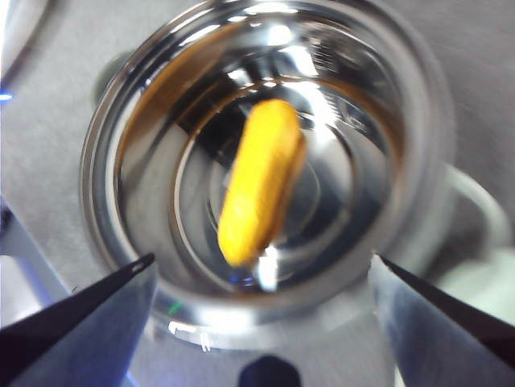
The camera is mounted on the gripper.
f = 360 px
- Measure longest side of the corn. Roughly is fine. Use a full sentence.
- At its longest, the corn measures roughly 13 cm.
